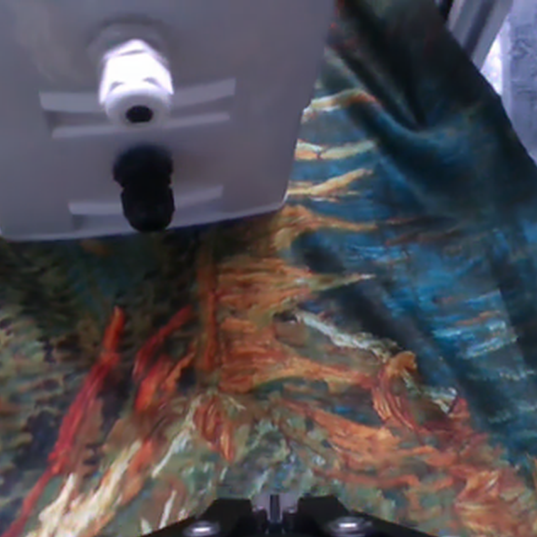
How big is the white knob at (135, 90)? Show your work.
Physical span ≈ 3.2 cm
Opposite edges: (135, 39), (135, 125)
Apparent span = 125 - 39 = 86 px
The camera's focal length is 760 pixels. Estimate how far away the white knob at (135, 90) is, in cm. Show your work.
Depth = focal length · physical span / apparent span = 760 · 3.2 / 86 = 28.3 cm
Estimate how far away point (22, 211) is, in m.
0.411
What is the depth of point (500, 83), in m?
0.503
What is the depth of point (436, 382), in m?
0.426
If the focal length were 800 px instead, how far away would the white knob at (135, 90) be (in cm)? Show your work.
Depth = focal length · physical span / apparent span = 800 · 3.2 / 86 = 29.8 cm
